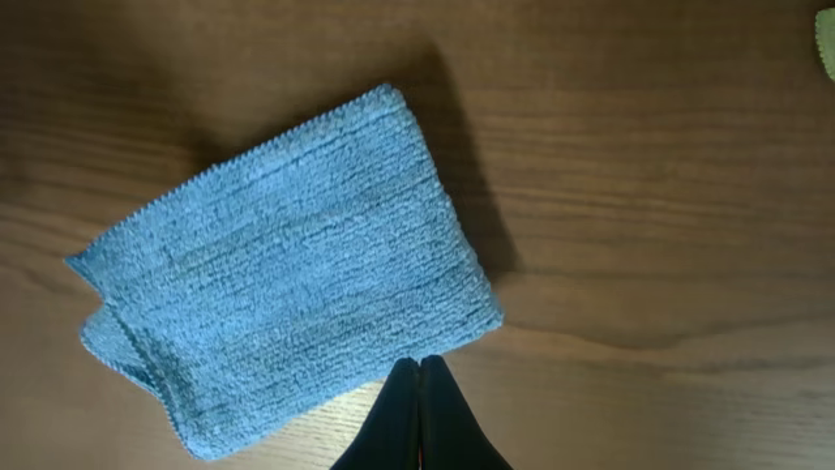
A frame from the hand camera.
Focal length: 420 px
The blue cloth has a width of 108 mm.
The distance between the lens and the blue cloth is 177 mm.
